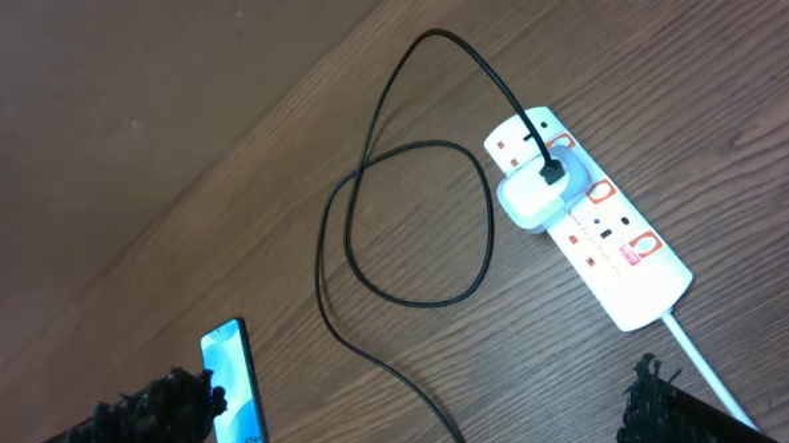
(1) How much more forward travel do the fingers need to be level with the red switch near [644, 246]?
Solution: 0.223 m
(2) State the distance between the gripper fingertips and the socket near [594, 212].
Solution: 0.292 m
(3) to reach the red switch near [644, 246] do the jaws go right? True or false?
Solution: true
